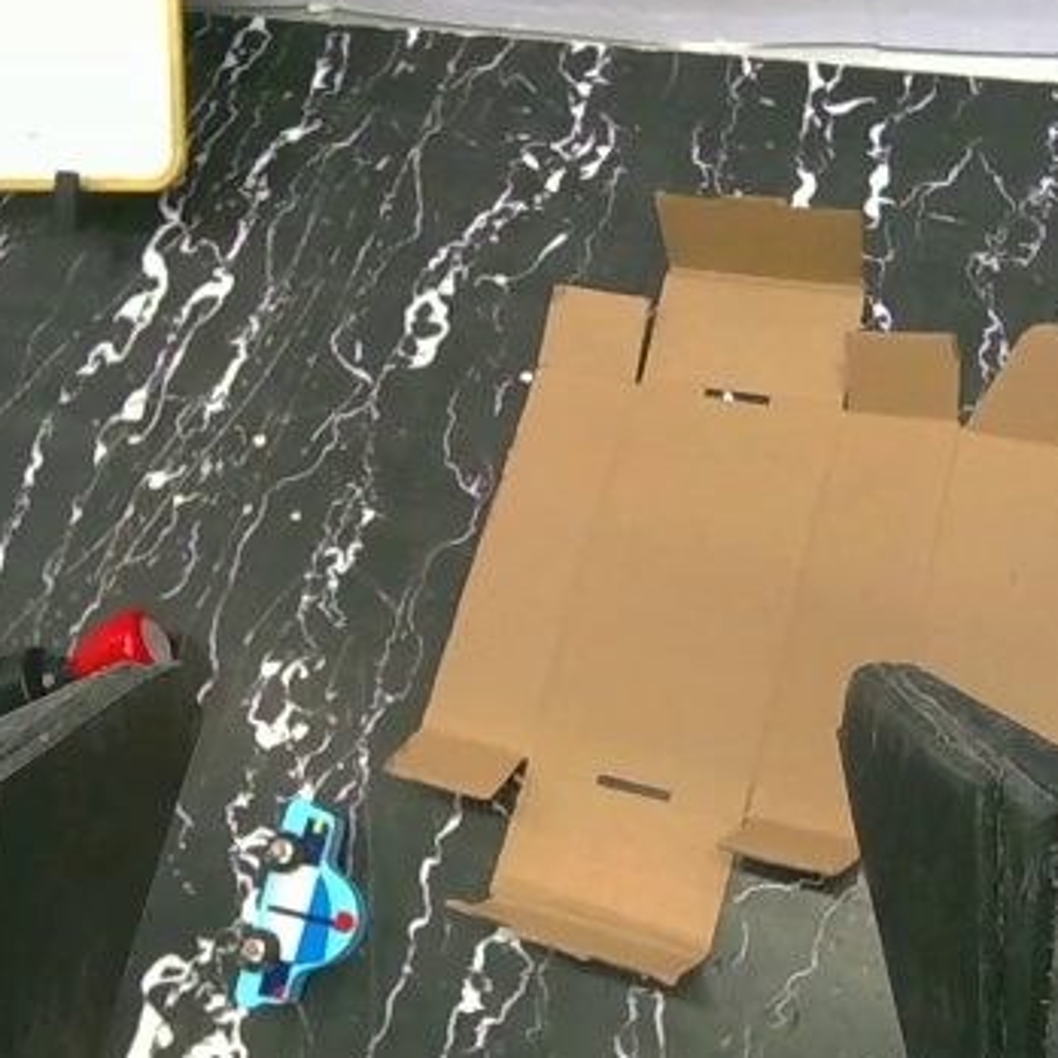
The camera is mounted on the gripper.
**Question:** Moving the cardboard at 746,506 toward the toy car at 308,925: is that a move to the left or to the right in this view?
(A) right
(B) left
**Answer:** (B)

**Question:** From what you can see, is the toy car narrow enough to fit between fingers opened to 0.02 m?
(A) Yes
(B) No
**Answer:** (B)

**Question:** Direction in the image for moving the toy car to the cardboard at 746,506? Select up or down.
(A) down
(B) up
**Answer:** (B)

